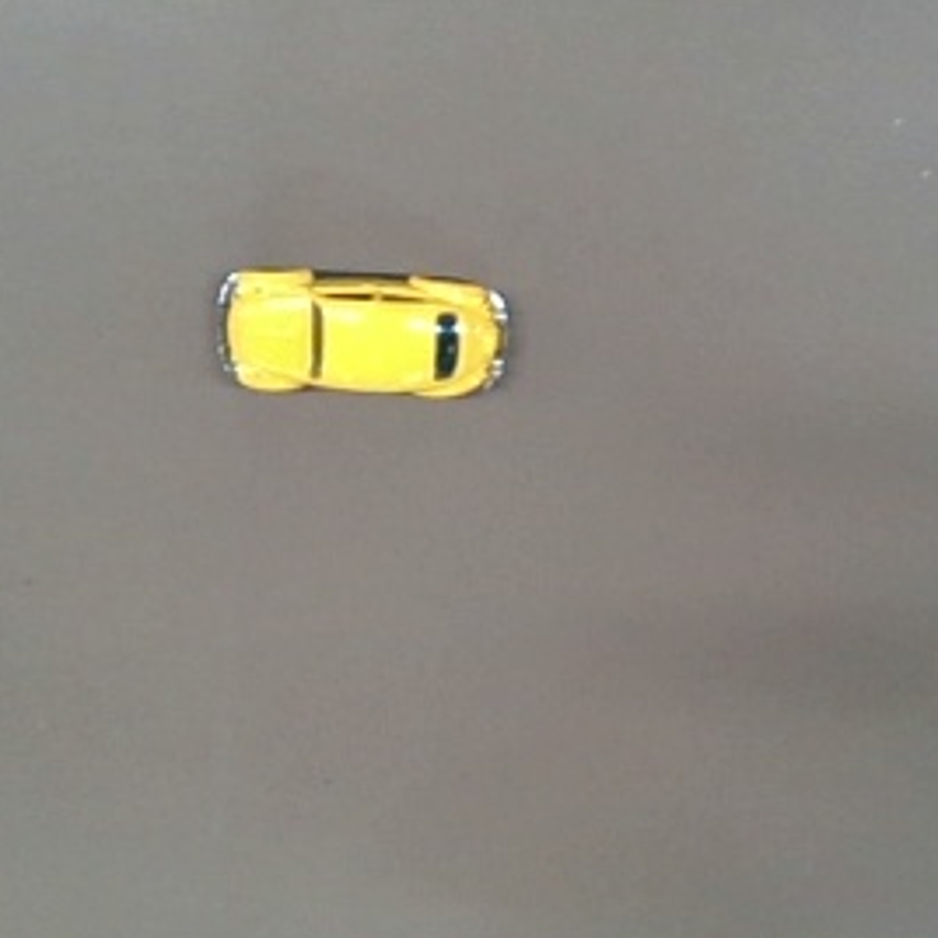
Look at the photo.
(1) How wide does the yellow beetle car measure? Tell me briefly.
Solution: Roughly 1.7 inches.
